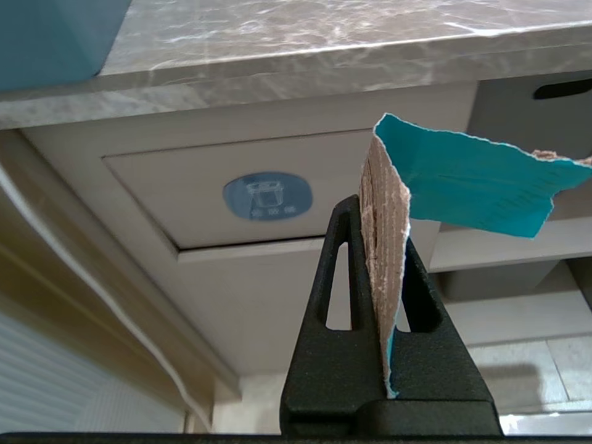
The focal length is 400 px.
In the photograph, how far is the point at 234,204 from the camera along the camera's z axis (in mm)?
486

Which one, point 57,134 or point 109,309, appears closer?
point 57,134

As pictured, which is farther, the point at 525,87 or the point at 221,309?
the point at 221,309

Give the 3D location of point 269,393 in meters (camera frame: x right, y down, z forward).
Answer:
(-0.065, 0.418, 1.003)

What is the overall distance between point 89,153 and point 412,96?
303 mm

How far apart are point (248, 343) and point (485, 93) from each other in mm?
635

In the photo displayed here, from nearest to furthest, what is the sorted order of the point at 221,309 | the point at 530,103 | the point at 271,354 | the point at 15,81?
the point at 15,81 < the point at 530,103 < the point at 221,309 < the point at 271,354

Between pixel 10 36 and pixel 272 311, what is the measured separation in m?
0.541

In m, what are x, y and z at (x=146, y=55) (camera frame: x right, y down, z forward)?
(-0.106, -0.118, 0.301)

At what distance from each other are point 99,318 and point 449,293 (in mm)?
770

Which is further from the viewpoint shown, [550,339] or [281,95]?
[550,339]

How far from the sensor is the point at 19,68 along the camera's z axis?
0.919ft

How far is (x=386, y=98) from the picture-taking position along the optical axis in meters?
0.356

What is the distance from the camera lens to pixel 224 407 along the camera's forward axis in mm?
1006

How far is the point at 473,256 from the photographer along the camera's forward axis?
2.144 feet

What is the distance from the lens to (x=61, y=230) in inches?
16.59

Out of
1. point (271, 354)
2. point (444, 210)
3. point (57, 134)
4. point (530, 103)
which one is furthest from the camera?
point (271, 354)

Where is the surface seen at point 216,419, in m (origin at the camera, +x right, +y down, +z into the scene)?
(-0.189, 0.473, 0.992)

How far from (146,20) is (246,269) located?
1.148ft

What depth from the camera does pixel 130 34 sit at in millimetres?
321

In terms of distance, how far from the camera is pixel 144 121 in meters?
0.368

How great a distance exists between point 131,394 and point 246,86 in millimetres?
586

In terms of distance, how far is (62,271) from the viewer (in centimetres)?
48.2
